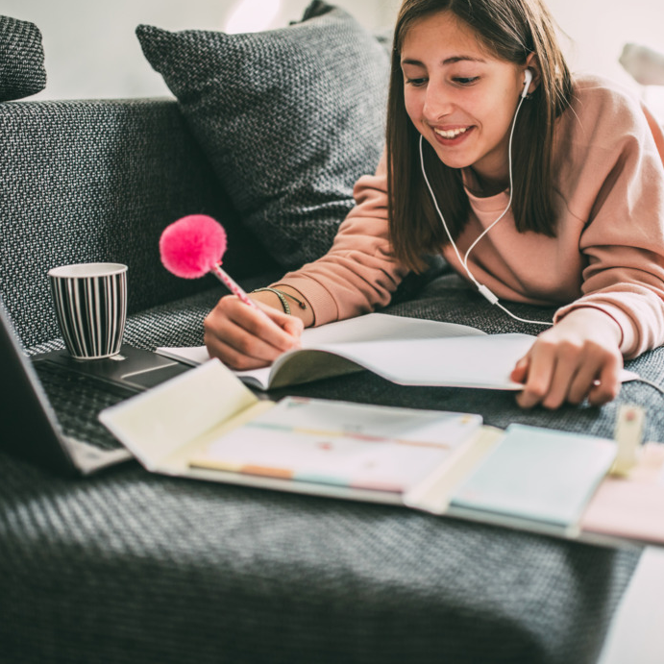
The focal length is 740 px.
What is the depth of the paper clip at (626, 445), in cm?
48.9
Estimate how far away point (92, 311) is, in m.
0.804
